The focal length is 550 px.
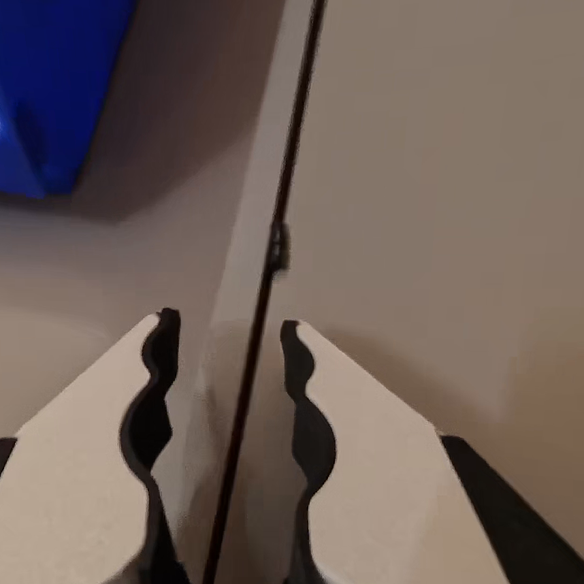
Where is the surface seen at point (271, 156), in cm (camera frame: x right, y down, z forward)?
(-0.9, -4.5, 20.5)

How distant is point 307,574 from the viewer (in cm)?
6.7

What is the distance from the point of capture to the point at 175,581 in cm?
13.9

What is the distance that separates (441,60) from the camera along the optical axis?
22.6cm

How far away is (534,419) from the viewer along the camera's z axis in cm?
16.7

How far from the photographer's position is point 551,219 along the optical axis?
7.80 inches

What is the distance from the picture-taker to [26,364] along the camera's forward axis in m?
0.17

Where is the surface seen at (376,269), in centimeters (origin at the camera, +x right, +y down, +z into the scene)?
(2.6, -0.5, 18.7)

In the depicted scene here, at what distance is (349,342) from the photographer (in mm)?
175

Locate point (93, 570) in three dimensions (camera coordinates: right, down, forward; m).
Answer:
(-0.026, 0.036, 0.063)

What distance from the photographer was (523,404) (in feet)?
0.56

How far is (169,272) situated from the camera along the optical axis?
183mm
